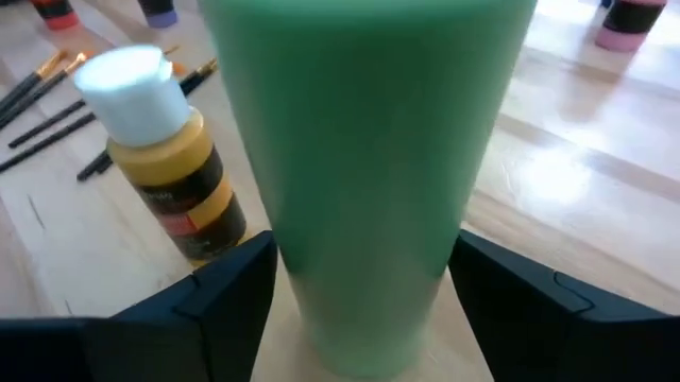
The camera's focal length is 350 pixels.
[request] Would pushing the small yellow bottle near 164,154 to the left, as seen from the camera, move it toward the large green bottle near 367,79?
[reply] no
[request] Suppose scene points in front of the lens get negative z values. Which object's z is the minimum of the two, the large green bottle near 367,79 or the small yellow bottle near 164,154?
[reply] the small yellow bottle
[request] If a laser dot intended for the large green bottle near 367,79 fell on the small yellow bottle near 164,154, would the dot be off to the left or right of where it should be?
[reply] left
[request] Advising a photographer using on-camera flash on two matching objects: which risks being underexposed, the small yellow bottle near 164,154 or the large green bottle near 367,79?
[reply] the small yellow bottle
